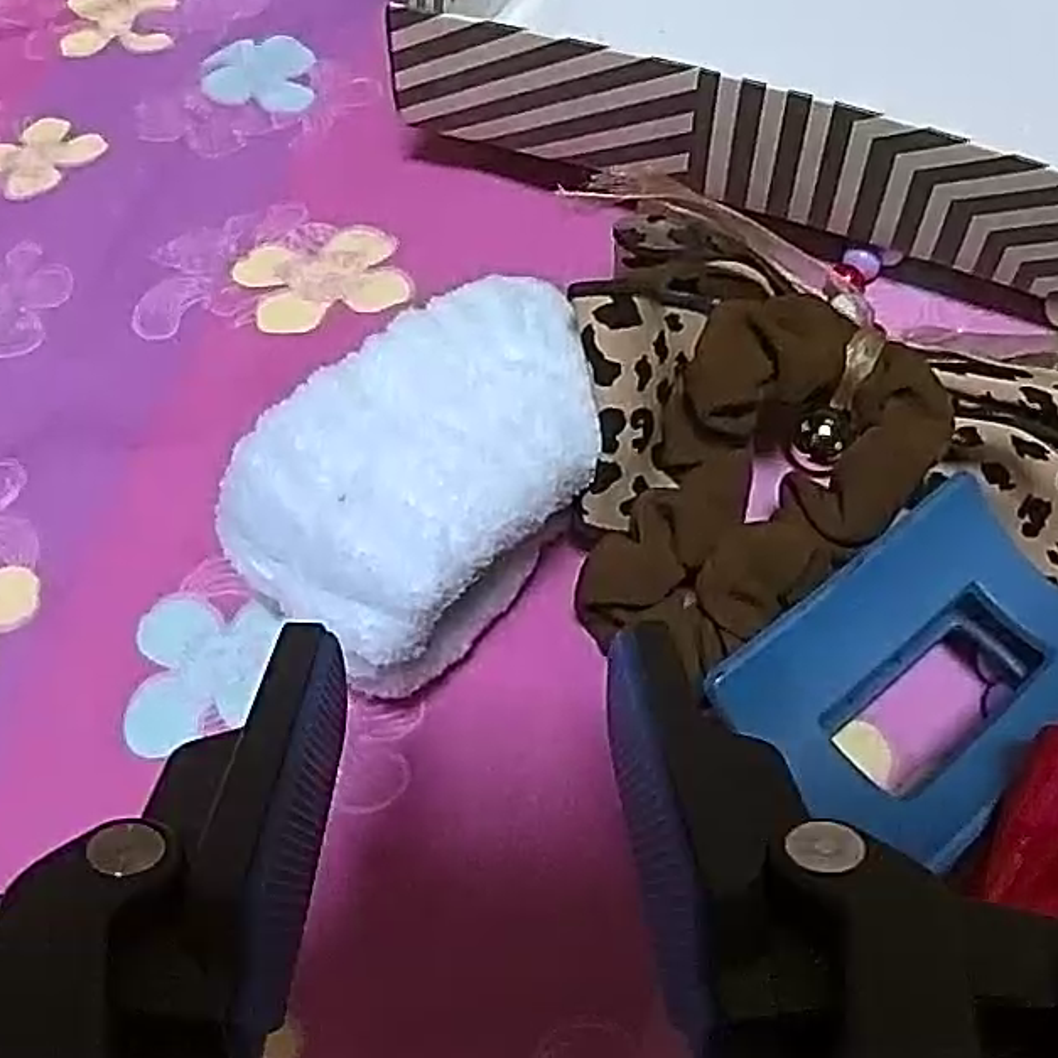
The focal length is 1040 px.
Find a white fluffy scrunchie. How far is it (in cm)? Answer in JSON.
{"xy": [388, 505], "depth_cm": 16.3}
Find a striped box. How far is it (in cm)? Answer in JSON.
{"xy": [613, 117], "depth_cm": 23.3}
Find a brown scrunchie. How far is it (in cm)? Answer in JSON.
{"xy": [689, 566], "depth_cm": 17.8}
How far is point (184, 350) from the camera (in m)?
0.238
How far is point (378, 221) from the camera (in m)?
0.262
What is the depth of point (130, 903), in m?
0.071
